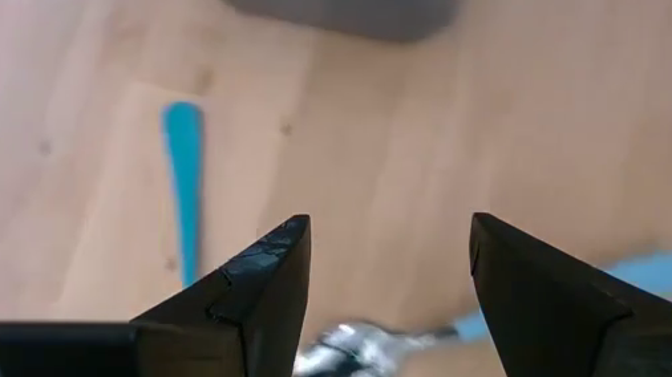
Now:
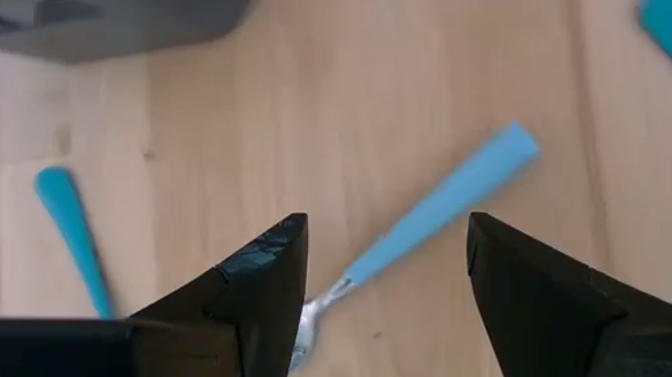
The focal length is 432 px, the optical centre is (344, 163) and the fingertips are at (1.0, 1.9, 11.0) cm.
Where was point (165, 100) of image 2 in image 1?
[323, 82]
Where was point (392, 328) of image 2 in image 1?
out of view
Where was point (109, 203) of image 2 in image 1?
[229, 159]
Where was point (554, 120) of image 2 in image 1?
out of view
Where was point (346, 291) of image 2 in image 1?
[450, 341]
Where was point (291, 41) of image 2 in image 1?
[470, 76]
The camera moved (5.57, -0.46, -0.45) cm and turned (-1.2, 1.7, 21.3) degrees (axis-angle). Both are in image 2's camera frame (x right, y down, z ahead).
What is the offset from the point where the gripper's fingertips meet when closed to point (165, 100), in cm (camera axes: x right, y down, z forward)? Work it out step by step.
Match in image 1: (323, 82)
Lens distortion: small
Corrected for the turn = (323, 82) rotated by (1.2, -1.7, -21.3) degrees = (280, 88)
Shift in x = 280 - 165 = 115 px
Pixels from centre = 280 - 344 = -64 px
Depth = (focal length * move right - pixels from centre * move ahead) / shift = (432 * 5.57 - (-64) * (-0.45)) / 115 = (2406.24 - 28.8) / 115 = 2377.44 / 115 = 20.7 cm
Right of the camera = (x - centre x) * depth / focal length = (165 - 344) * 20.7 / 432 = -8.6 cm
Down from the camera = (y - centre y) * depth / focal length = (100 - 163) * 20.7 / 432 = -3.0 cm
Offset = (right, down, depth) - fingertips = (-8.6, -3.0, 20.7) - (1.0, 1.9, 11.0) = (-9.6, -4.9, 9.7) cm
Between the fingers? no
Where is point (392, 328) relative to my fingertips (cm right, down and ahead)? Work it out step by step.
Match in image 1: out of view, so can't triangulate
Depth by eye ≈ 17.4 cm
Right of the camera = (x - centre x) * depth / focal length = (392 - 344) * 17.4 / 432 = 1.9 cm
Down from the camera = (y - centre y) * depth / focal length = (328 - 163) * 17.4 / 432 = 6.6 cm
Offset = (right, down, depth) - fingertips = (1.9, 6.6, 17.4) - (1.0, 1.9, 11.0) = (0.9, 4.7, 6.4) cm
Between the fingers? no
